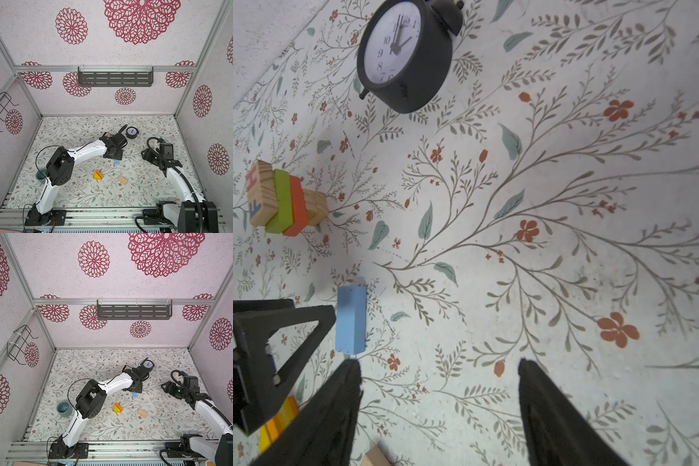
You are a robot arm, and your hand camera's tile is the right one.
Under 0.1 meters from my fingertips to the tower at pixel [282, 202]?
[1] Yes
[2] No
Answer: [2]
